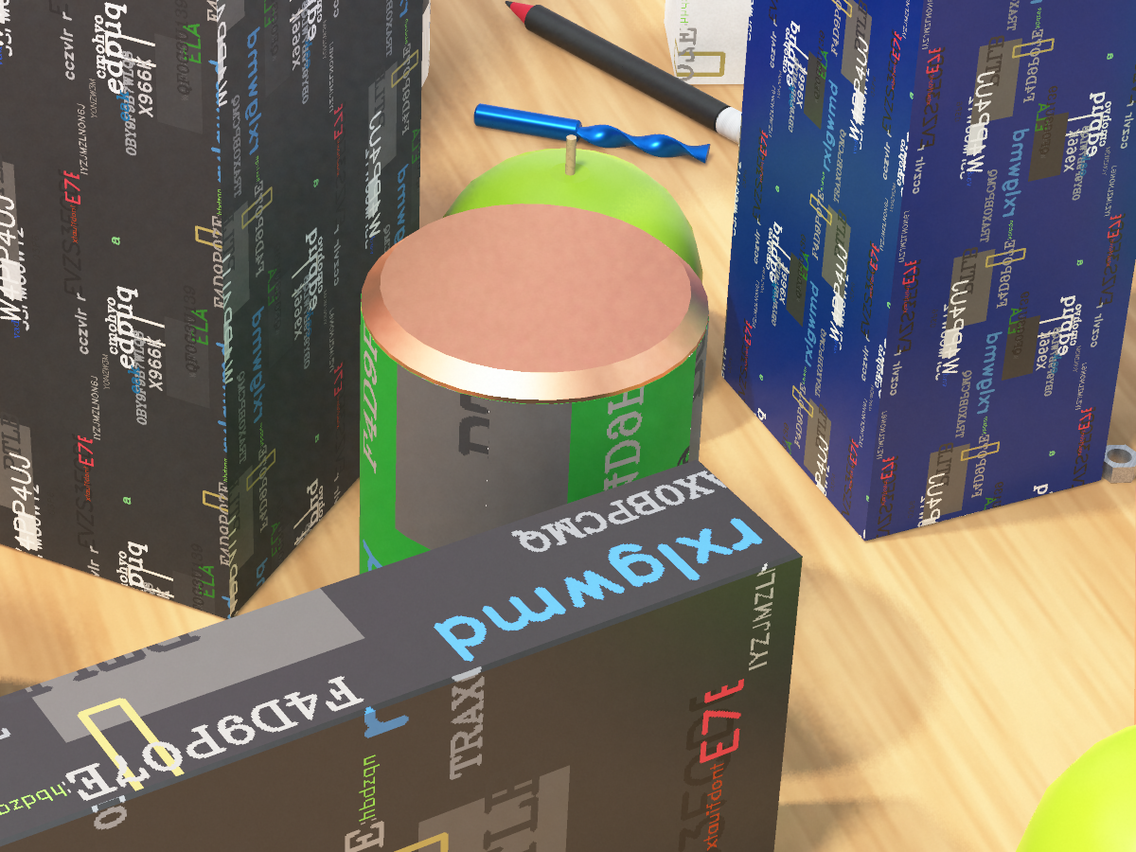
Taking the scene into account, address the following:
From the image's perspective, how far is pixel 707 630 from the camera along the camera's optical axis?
68.0 centimetres

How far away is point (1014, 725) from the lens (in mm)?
792

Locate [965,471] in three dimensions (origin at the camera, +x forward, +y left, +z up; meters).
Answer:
(0.849, -0.097, -0.011)

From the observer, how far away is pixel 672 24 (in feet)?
3.400

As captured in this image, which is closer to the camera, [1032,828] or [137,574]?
[1032,828]

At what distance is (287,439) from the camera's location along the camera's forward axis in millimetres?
813

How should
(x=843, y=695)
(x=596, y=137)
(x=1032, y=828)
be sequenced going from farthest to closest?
(x=596, y=137) → (x=843, y=695) → (x=1032, y=828)

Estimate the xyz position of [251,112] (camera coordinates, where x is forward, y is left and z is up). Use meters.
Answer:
(0.747, 0.068, 0.068)

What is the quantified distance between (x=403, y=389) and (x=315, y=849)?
11.1 cm

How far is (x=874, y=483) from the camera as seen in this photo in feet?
2.746

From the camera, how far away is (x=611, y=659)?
66.9cm

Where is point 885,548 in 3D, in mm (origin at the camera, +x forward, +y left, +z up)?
(846, -78, -30)

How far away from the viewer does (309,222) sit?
31.14 inches

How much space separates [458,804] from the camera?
0.666 meters

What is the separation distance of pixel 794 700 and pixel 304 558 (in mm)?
125

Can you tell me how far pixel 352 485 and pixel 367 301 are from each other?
135mm

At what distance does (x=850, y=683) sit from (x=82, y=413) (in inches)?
7.40

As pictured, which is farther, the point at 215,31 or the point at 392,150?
the point at 392,150

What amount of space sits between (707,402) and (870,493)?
0.232ft

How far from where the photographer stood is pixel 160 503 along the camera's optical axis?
802mm

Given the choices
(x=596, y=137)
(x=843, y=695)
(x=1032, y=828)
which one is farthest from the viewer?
(x=596, y=137)

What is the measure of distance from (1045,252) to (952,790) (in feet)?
0.439

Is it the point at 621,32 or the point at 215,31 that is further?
the point at 621,32
